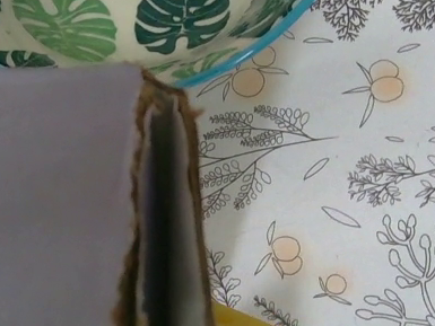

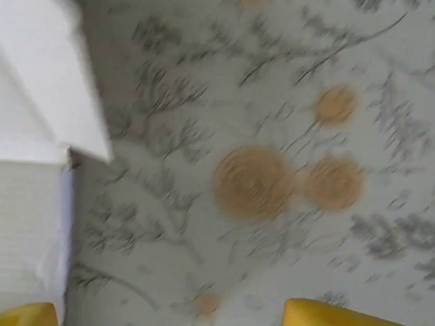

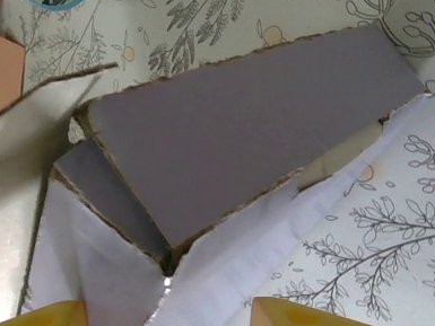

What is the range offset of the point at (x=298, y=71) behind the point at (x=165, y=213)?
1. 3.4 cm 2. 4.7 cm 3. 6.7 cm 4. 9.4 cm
2
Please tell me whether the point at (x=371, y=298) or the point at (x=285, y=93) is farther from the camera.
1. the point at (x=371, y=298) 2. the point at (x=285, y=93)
1
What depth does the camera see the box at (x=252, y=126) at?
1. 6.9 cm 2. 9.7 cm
2
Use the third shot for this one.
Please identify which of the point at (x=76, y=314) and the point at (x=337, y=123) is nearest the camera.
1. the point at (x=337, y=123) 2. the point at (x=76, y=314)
2
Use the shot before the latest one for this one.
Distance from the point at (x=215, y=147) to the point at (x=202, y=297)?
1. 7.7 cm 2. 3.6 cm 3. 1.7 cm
1
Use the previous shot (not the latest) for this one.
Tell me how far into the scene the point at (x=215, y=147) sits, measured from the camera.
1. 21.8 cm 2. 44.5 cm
1
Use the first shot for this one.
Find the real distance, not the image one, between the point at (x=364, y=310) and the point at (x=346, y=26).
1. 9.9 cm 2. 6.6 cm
1
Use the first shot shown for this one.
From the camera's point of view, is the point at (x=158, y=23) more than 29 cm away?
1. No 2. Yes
1
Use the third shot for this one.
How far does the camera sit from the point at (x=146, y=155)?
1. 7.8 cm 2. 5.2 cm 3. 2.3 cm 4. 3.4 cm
1
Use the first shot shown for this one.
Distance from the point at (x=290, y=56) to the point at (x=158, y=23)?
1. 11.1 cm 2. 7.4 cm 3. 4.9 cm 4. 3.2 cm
3
